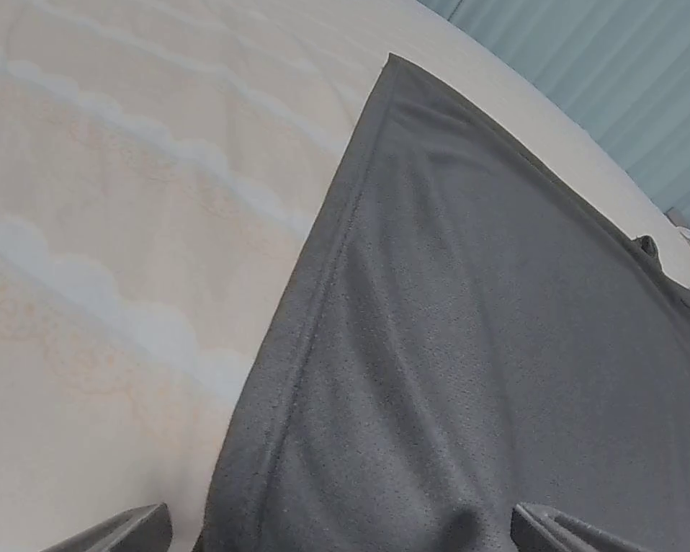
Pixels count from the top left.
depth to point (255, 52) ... 9.9 inches
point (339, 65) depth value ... 11.9 inches
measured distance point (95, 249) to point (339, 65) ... 10.6 inches
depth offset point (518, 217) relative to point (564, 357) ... 3.0 inches
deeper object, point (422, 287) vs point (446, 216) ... Point (446, 216)
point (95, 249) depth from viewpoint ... 4.3 inches
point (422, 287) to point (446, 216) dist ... 2.6 inches
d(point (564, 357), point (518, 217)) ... 4.7 inches
